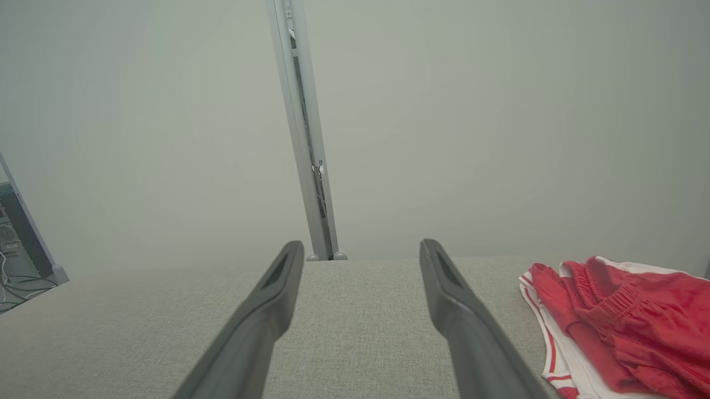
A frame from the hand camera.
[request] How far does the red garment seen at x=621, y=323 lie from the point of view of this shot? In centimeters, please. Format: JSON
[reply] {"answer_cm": 20.8}
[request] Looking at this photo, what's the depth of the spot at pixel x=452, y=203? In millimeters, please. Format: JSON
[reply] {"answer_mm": 706}
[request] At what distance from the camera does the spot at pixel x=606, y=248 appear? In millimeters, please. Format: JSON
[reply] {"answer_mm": 664}
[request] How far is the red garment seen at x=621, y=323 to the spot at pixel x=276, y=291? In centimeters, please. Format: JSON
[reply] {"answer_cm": 27.3}
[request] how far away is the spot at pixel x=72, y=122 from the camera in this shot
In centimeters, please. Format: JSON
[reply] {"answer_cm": 79.9}
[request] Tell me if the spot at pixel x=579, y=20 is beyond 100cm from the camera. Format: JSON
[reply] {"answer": false}
